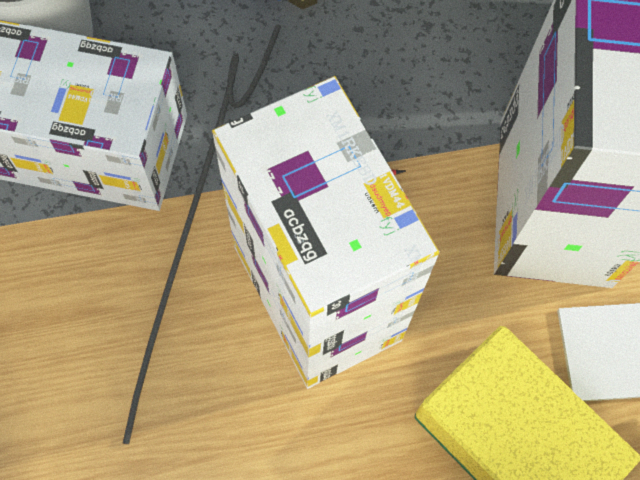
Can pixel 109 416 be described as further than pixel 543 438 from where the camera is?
Yes

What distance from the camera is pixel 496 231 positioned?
0.551m

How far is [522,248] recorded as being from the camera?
0.499 meters

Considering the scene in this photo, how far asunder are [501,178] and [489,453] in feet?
0.561

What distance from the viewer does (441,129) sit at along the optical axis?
0.579 meters

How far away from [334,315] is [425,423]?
134mm

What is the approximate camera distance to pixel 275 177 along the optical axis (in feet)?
1.300

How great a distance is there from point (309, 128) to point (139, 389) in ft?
0.645

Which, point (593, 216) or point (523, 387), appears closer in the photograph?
point (593, 216)

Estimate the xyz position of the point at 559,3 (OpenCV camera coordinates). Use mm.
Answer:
(116, -115, 445)

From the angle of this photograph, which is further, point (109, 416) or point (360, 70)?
point (360, 70)

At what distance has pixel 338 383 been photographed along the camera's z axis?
0.520 m

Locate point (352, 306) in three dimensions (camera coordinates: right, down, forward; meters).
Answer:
(0.014, 0.029, 0.397)

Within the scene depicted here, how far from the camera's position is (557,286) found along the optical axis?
0.543m

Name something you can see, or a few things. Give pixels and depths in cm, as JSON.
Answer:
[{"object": "sponge", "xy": [520, 420], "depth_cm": 47.5}]

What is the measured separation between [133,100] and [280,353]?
0.164m

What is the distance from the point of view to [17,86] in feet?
1.634

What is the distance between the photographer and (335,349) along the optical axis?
460 millimetres
